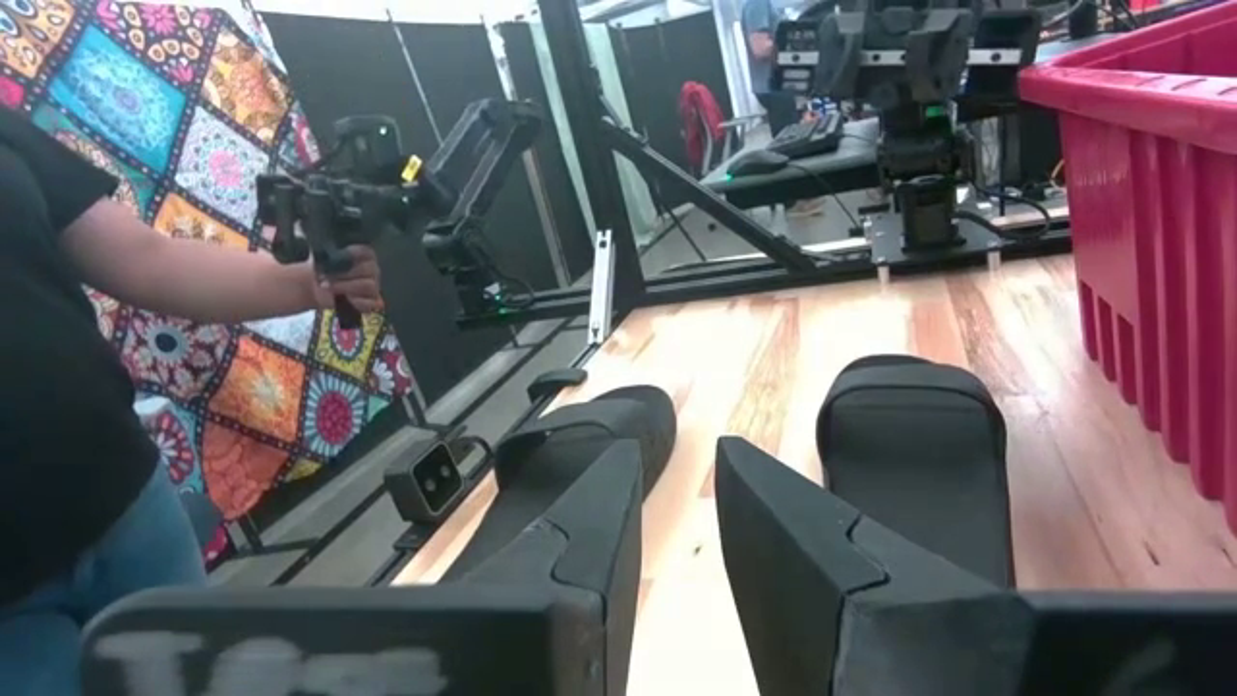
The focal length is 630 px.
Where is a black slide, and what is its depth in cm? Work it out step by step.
Location: (909, 424)
Endpoints: (827, 396), (1006, 492)
Size in pixels = √((1006 − 827)² + (492 − 396)²) = 203 px
Actual size ≈ 10.7 cm
Distance = focal length × actual size / size in pixels = 630 × 10.7 / 203 = 33.2 cm
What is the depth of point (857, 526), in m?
0.071
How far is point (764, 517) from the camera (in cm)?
7.9
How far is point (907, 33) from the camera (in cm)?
46.8
